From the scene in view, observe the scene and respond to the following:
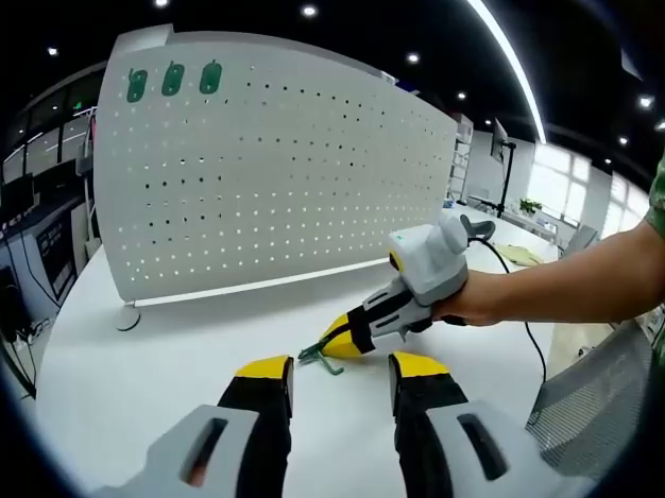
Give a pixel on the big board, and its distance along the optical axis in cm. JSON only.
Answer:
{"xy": [278, 172], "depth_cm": 29.6}

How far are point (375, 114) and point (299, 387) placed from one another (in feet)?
1.347

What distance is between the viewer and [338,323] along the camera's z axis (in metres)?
0.260

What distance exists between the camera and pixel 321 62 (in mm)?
246

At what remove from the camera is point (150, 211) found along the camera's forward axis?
0.218 meters

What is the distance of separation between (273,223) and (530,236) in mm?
1613

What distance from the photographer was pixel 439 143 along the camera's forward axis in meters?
0.440

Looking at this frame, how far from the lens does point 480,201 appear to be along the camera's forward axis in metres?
1.706

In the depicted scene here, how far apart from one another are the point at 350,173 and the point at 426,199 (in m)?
0.236

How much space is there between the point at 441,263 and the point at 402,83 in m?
4.262

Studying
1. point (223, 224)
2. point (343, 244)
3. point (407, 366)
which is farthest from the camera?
point (343, 244)

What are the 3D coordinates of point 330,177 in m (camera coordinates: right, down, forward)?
(-0.003, -0.112, 0.342)

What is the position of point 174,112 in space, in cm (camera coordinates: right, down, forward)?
(-19.4, -16.8, 18.5)

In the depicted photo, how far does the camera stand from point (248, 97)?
0.226m

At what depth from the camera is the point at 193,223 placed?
0.260 meters

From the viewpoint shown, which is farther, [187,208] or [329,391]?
[187,208]

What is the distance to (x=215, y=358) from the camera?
0.212 m

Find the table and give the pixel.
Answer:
(131, 384)
